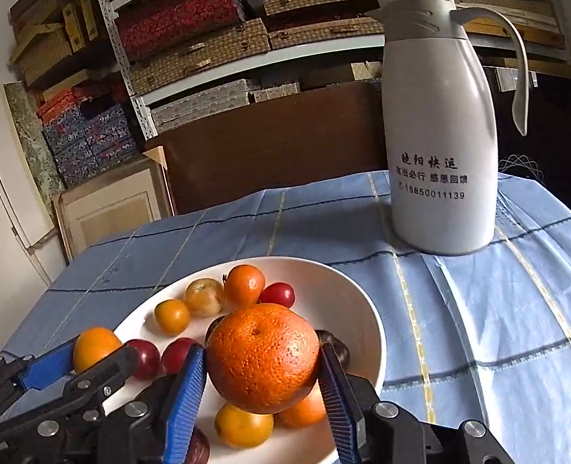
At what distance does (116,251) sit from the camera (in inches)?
21.24

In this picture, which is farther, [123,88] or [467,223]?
[123,88]

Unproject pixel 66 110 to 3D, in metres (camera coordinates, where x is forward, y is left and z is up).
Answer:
(1.115, 1.023, 0.630)

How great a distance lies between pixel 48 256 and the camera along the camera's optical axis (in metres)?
1.155

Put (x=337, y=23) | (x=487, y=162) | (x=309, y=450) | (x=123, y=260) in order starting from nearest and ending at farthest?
1. (x=309, y=450)
2. (x=487, y=162)
3. (x=123, y=260)
4. (x=337, y=23)

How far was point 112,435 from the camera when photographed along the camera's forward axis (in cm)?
5.2

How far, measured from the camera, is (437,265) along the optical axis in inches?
11.89

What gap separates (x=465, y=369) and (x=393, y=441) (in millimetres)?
180

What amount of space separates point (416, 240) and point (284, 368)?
0.940 ft

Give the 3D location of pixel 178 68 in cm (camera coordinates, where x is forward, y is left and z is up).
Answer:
(97.1, 37.6, 61.9)

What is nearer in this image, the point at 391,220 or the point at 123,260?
the point at 391,220

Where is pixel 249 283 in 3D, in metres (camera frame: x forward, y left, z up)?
(0.280, 0.033, -0.048)

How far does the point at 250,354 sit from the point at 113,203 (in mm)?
1270

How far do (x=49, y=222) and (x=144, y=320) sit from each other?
4.432 feet

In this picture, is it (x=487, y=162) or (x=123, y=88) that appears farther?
(x=123, y=88)

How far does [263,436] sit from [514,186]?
49.4 centimetres

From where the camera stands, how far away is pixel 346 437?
66mm

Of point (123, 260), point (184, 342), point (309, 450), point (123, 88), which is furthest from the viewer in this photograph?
point (123, 88)

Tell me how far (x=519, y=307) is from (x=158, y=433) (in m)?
0.301

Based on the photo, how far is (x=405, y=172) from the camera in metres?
0.312

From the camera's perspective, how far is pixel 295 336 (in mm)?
108

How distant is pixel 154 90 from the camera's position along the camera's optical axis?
1.022m

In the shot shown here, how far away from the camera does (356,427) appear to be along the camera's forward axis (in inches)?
2.55
